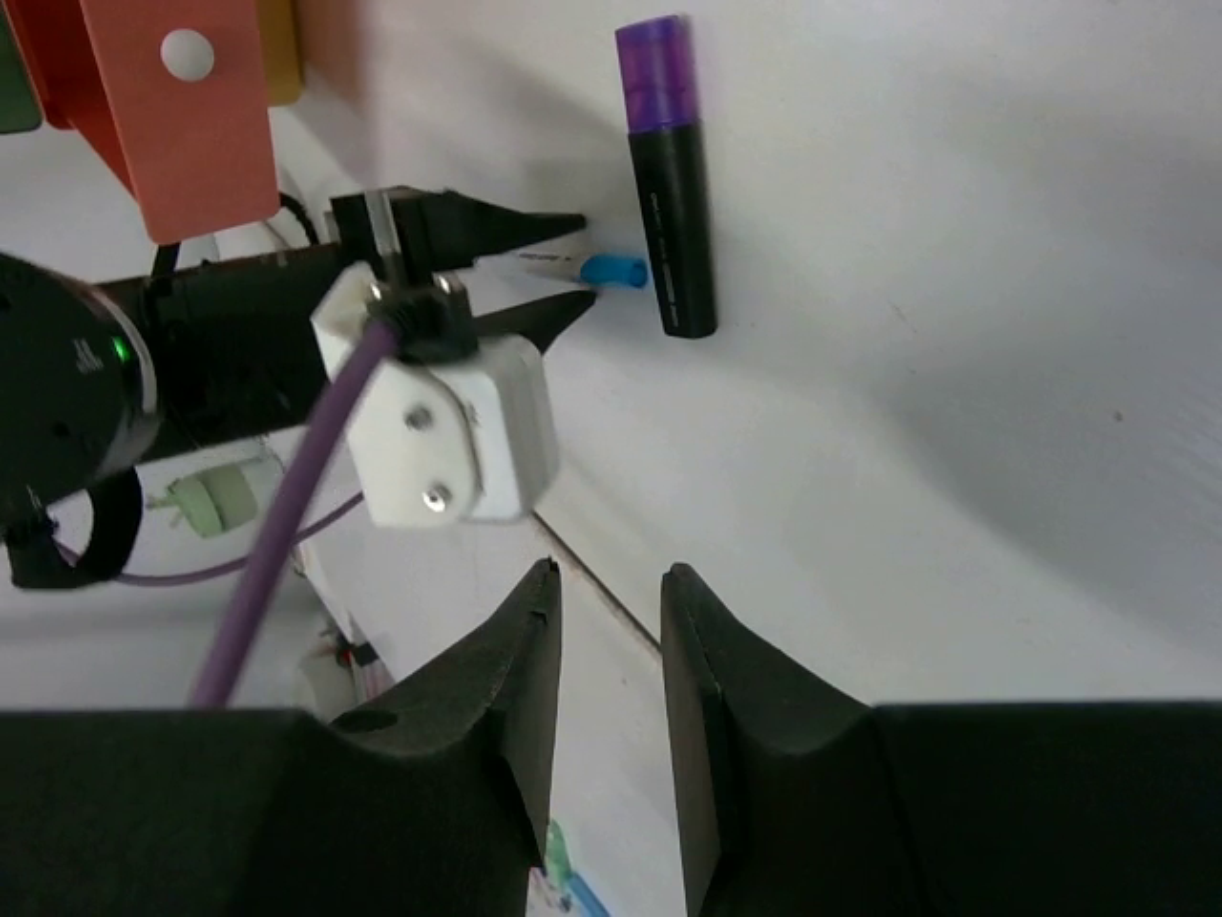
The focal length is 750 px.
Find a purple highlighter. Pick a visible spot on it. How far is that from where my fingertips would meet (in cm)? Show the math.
Where the fingertips would meet: pixel (610, 577), depth ≈ 14.9 cm
Purple highlighter: pixel (655, 48), depth ≈ 23.8 cm
Forward = object depth − fingertip depth = 23.8 − 14.9 = 8.9 cm
Right of the fingertips ≈ 1.3 cm
Down from the fingertips ≈ -15.5 cm
Distance = √(forward² + right² + down²) = √(8.9² + 1.3² + (-15.5)²) = 17.9 cm
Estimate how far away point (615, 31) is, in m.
0.245
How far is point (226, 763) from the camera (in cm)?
3.2
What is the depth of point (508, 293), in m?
0.386
